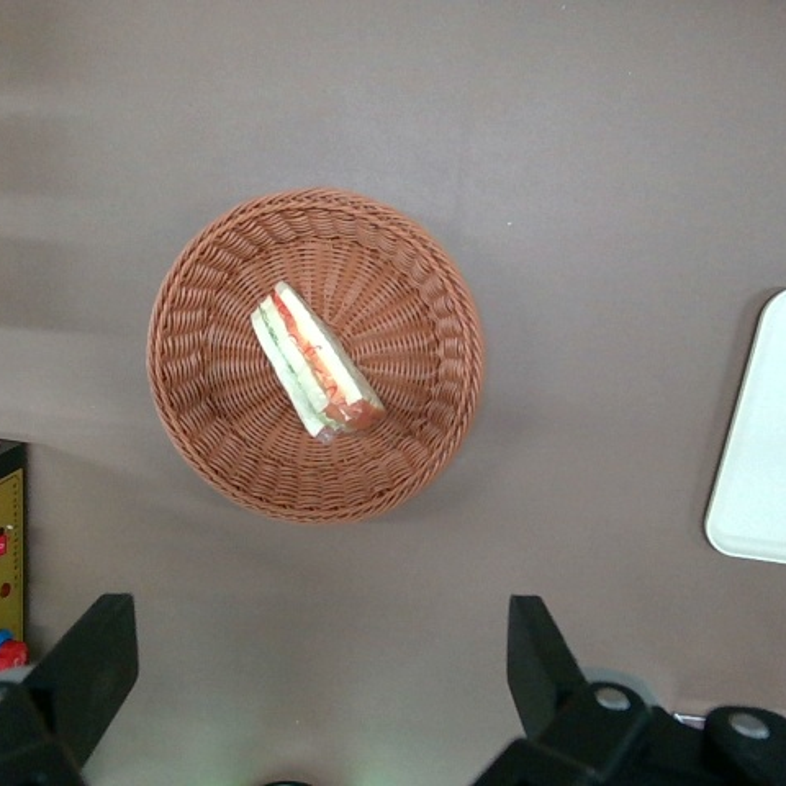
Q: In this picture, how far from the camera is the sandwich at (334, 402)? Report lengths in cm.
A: 48.4 cm
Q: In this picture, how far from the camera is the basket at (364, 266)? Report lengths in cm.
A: 57.0 cm
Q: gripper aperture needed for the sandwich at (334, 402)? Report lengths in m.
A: 0.057 m
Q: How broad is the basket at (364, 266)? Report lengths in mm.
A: 290 mm
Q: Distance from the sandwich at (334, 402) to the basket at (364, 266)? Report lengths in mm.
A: 151 mm
